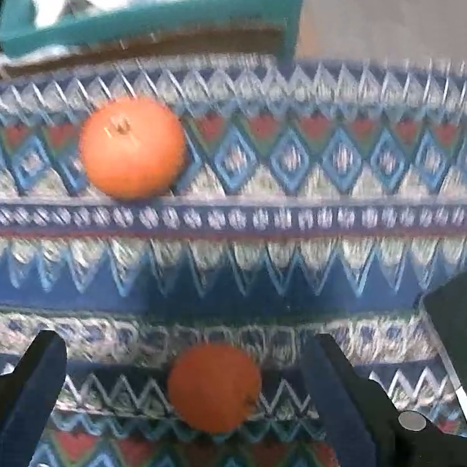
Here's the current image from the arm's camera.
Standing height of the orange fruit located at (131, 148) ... 2 inches.
